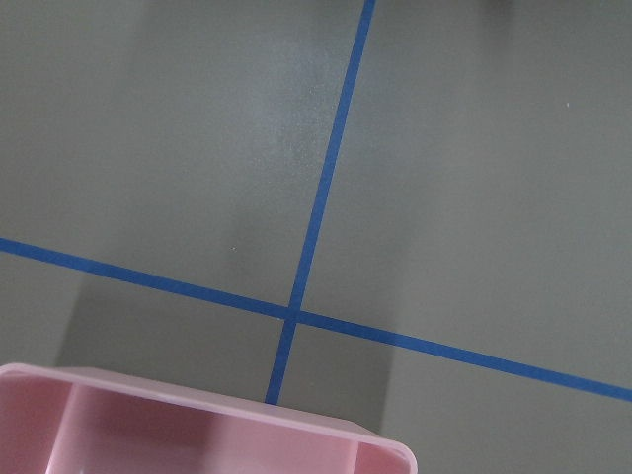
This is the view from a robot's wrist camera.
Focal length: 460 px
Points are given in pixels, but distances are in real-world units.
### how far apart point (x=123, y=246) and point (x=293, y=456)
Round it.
About 8 inches apart.

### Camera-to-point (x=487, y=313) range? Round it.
About 16 inches.

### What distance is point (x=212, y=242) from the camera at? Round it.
About 15 inches from the camera.

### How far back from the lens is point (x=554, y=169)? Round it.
Point (x=554, y=169) sits about 17 inches away.

